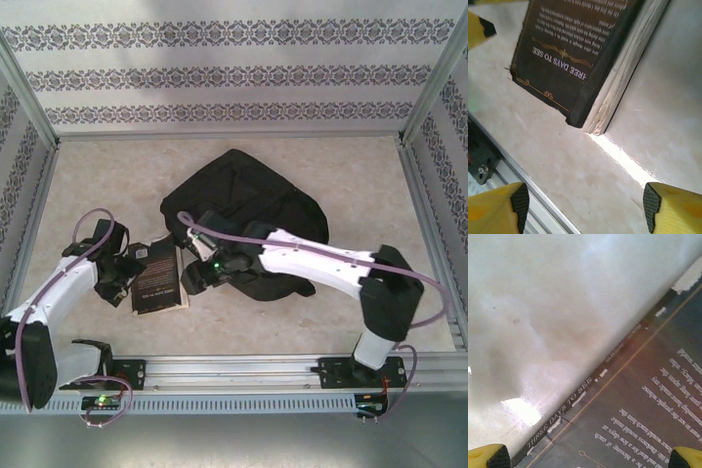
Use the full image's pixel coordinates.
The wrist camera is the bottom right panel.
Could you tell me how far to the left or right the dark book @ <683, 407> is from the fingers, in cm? Right 5.4 cm
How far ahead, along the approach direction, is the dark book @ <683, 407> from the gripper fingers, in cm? ~3.9 cm
